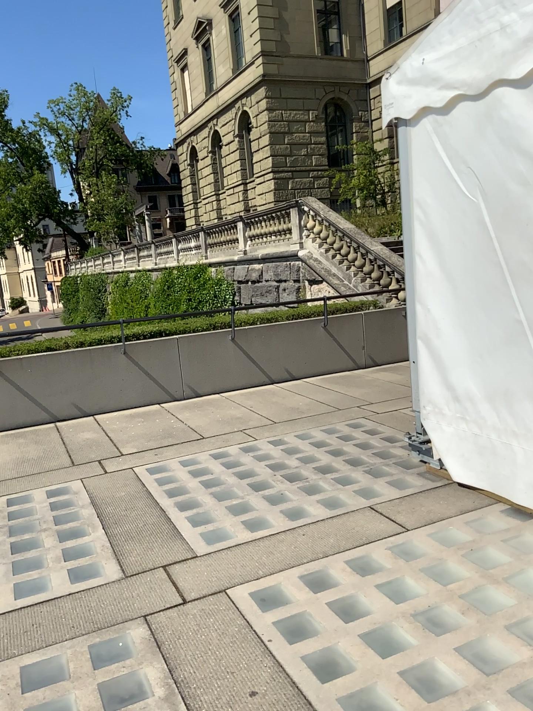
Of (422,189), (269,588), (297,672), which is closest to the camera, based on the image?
(297,672)

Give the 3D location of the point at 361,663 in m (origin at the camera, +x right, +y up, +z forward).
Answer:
(0.37, -1.22, 2.27)

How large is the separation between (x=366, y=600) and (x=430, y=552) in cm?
57

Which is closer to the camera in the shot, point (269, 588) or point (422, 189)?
point (269, 588)

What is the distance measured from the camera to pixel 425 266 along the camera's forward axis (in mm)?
3934

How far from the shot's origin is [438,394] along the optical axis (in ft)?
13.0

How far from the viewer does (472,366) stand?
12.0 ft

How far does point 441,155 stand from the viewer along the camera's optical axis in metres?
3.61

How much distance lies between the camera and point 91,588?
2980 mm

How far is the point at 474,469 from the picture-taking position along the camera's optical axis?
3.74 metres

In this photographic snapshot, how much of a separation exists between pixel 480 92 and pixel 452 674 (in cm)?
290

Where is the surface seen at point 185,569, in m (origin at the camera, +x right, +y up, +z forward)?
(-0.42, -1.17, 3.11)

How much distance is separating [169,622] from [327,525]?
1179 mm

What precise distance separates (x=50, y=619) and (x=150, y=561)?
64 centimetres

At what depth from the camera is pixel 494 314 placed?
343 centimetres

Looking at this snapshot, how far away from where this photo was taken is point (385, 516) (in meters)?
3.53

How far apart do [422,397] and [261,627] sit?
6.79 feet

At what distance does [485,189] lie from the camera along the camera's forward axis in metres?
3.33

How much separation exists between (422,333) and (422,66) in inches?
66.0

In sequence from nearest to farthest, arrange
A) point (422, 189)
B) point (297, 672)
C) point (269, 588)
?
point (297, 672), point (269, 588), point (422, 189)

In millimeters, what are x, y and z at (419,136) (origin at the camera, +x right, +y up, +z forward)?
(980, 1347, 3750)
